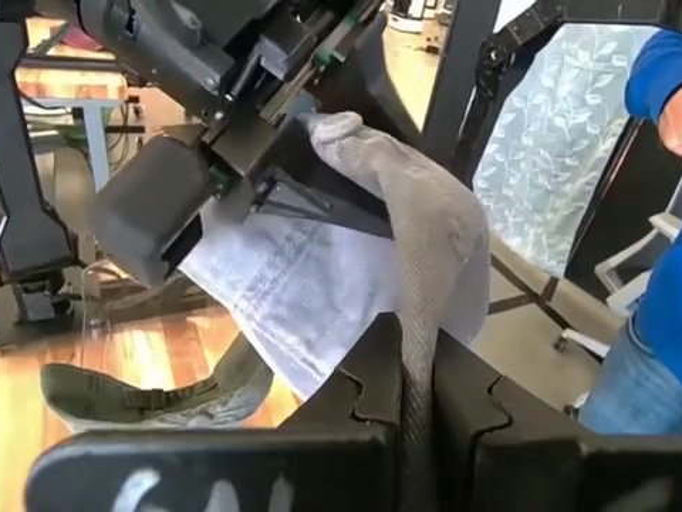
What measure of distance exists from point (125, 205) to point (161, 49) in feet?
0.23

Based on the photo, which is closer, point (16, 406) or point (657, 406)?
point (16, 406)

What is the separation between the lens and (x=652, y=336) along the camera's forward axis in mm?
730

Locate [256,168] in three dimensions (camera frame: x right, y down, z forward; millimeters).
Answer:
(-31, -32, 173)

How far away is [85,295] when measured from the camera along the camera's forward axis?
25.10 inches

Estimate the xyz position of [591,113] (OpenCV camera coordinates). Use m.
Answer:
(1.141, -0.650, 2.014)

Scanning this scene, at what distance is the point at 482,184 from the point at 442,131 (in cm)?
43.1

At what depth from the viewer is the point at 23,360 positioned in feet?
1.91

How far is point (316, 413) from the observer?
0.06 meters

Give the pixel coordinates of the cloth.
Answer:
[402,226]

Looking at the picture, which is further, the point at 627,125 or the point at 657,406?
the point at 627,125

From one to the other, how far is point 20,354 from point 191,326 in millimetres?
200

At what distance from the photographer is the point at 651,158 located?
182.7 cm

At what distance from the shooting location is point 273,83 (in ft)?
0.63

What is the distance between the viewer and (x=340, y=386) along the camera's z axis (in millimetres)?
70

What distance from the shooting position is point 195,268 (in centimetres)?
18.9

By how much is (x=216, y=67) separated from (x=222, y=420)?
31.7 centimetres

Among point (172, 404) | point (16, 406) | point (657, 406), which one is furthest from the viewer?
point (657, 406)
